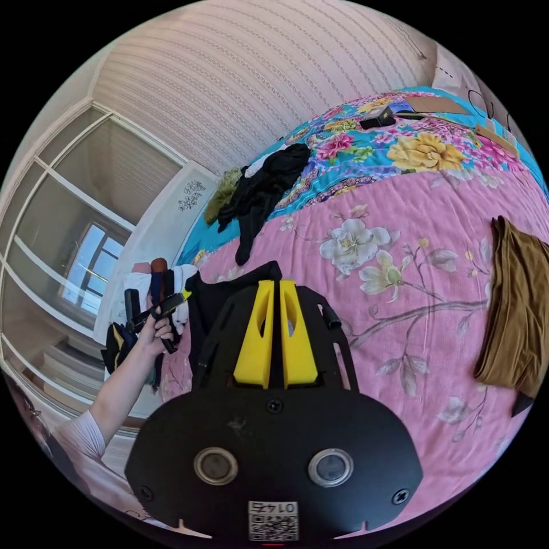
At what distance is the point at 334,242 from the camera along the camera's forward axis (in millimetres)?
278

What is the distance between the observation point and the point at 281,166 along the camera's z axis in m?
0.472

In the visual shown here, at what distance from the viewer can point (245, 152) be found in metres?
1.170

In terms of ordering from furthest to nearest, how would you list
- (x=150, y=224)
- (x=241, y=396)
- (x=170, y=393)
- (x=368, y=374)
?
(x=150, y=224) > (x=170, y=393) > (x=368, y=374) > (x=241, y=396)

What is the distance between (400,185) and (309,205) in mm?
231

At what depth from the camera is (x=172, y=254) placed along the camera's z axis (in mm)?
1126

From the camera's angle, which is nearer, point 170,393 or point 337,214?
point 337,214

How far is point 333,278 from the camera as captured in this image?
0.827 ft

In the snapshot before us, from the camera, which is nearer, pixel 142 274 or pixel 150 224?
pixel 142 274

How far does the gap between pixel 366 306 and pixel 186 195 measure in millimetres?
1601

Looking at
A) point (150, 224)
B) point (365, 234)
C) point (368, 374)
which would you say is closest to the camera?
point (368, 374)

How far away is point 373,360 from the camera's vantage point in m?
0.165

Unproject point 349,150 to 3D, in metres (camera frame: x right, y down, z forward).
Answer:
(0.231, -0.405, 0.369)

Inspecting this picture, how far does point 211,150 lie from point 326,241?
1.633m

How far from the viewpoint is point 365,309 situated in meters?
0.198

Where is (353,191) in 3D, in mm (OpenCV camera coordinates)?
(177, -199, 303)

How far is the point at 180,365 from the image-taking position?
473 millimetres

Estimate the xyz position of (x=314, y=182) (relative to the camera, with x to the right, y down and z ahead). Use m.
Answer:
(0.115, -0.287, 0.414)

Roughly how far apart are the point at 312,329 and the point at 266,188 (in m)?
0.577

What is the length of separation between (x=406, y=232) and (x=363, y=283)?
10.9cm

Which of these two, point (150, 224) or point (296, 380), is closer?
point (296, 380)

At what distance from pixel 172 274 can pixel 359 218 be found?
0.691 meters

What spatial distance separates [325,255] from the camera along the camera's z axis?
0.917ft
